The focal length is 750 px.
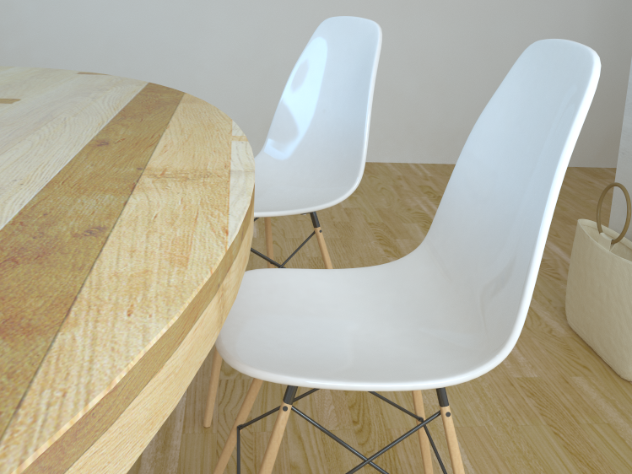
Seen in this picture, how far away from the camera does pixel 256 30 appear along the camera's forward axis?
4150 millimetres

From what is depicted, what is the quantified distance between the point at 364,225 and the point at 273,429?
7.21 feet

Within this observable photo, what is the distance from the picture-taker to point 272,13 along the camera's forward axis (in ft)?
13.5

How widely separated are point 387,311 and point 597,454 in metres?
0.76

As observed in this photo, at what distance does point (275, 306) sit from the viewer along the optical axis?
3.96 feet

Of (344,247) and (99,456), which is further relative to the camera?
(344,247)

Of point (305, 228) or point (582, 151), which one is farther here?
point (582, 151)

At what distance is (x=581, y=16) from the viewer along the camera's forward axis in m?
4.31

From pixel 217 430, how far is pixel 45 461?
1373 mm

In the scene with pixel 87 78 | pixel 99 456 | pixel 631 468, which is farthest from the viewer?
pixel 87 78

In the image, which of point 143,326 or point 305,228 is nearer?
point 143,326

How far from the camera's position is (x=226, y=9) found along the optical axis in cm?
409

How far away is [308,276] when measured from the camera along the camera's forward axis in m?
1.31

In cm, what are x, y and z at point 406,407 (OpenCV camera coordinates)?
(22, 40, 182)

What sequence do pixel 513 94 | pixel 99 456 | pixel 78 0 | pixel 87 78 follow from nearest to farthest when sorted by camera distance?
pixel 99 456 → pixel 513 94 → pixel 87 78 → pixel 78 0

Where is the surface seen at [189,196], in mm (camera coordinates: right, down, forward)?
(-136, -44, 802)

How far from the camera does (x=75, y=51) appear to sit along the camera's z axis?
409cm

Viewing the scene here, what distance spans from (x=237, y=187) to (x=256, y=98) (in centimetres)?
351

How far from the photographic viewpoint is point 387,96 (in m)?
4.34

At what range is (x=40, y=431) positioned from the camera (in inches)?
14.9

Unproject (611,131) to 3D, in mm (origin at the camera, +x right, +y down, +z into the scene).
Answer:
(1832, -654, 4555)

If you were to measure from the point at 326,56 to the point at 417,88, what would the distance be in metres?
2.50

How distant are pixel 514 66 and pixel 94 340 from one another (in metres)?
0.91
